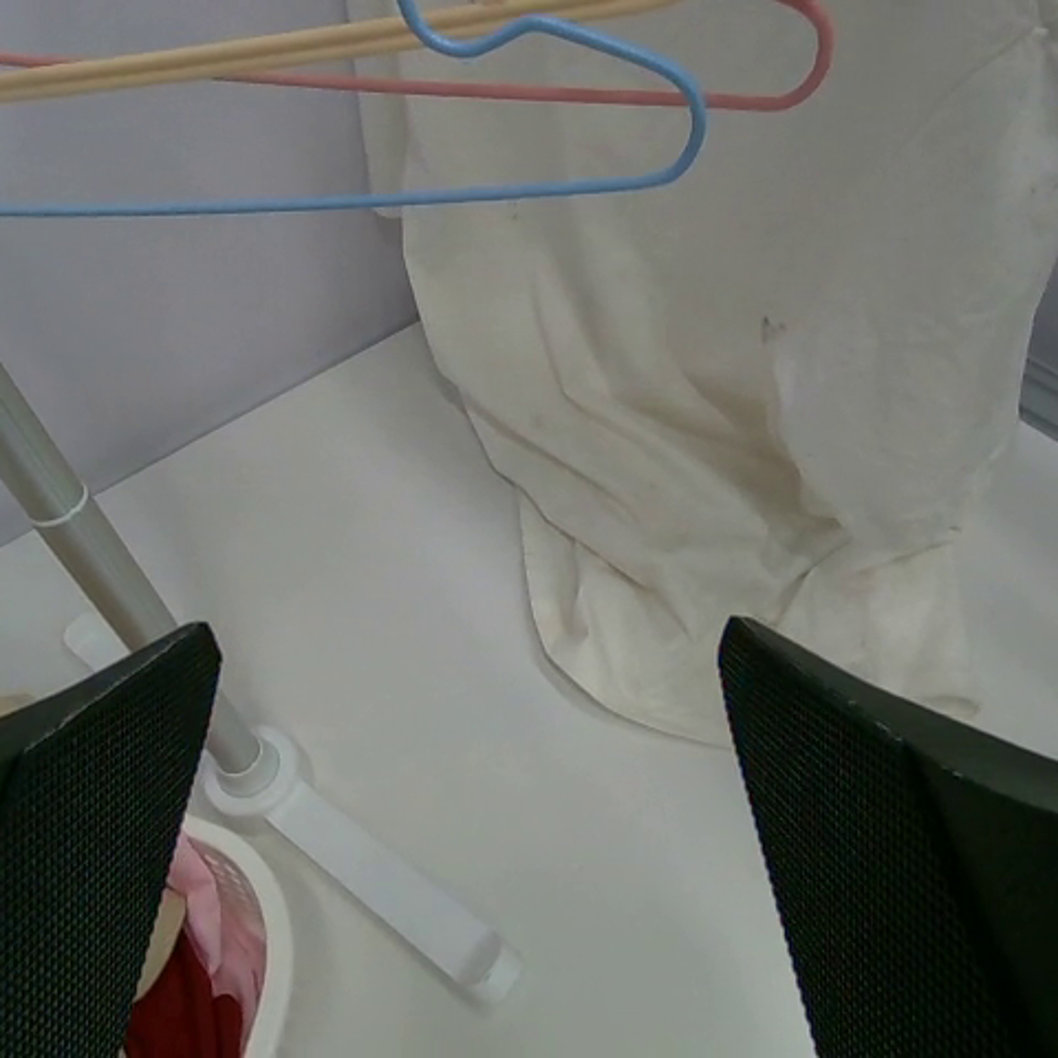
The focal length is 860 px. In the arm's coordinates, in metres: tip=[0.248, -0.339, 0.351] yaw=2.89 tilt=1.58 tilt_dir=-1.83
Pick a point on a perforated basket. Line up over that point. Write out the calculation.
Perforated basket: at (250, 891)
Where the gripper would land: (580, 1023)
Error right in the image ≈ -0.141 m
Error up in the image ≈ 0.044 m
Image right, in the arm's axes = (cos(yaw), sin(yaw)) = (cos(2.89), sin(2.89)) = (-0.969, 0.249)
Image up, in the arm's axes = (-sin(yaw), cos(yaw)) = (-0.249, -0.969)
Move = error right · image right + error up · image up = -0.141 · (-0.969, 0.249) + 0.044 · (-0.249, -0.969) = (0.126, -0.078) m
Target = tip + move = (0.248, -0.339) + (0.126, -0.078) = (0.374, -0.417) m
Length of the move = √(0.126² + (-0.078)²) = 0.148 m
Already lined up (within 0.02 m)? 0.148 ≥ 0.02, so no
